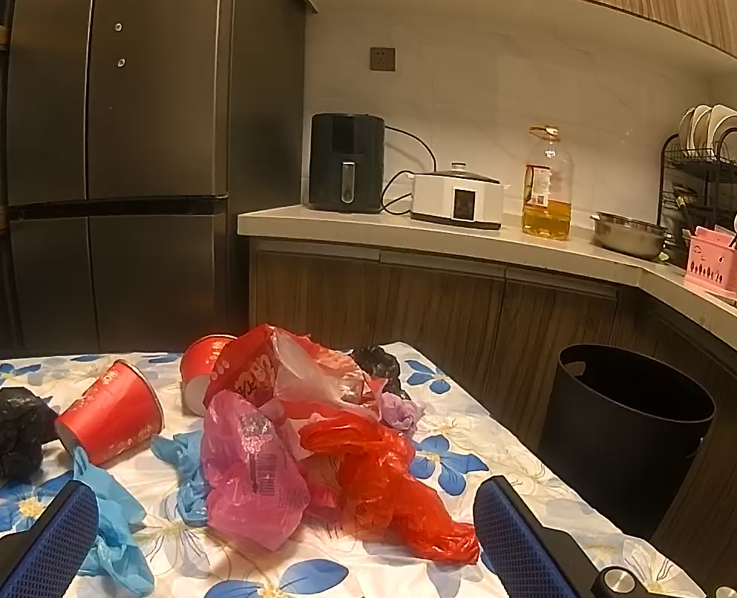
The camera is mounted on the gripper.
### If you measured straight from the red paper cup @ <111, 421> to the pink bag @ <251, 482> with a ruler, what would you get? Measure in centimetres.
roughly 16.4 centimetres

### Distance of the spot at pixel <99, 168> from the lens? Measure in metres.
roughly 0.946 metres

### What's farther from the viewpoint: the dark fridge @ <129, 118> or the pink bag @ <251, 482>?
the dark fridge

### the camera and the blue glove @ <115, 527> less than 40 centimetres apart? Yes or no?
yes

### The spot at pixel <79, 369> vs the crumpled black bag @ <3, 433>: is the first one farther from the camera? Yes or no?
yes

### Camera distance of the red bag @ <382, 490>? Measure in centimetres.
roughly 29.9 centimetres

